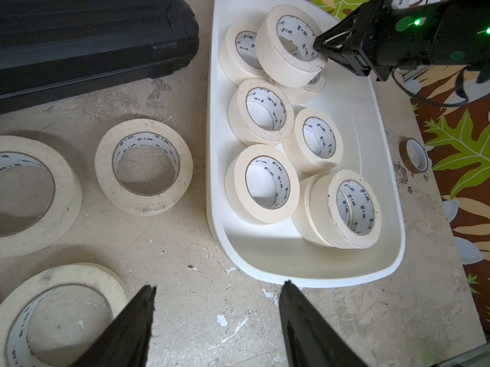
distance gripper fingertips→the tape roll at <10, 149> (m)? Answer: 0.257 metres.
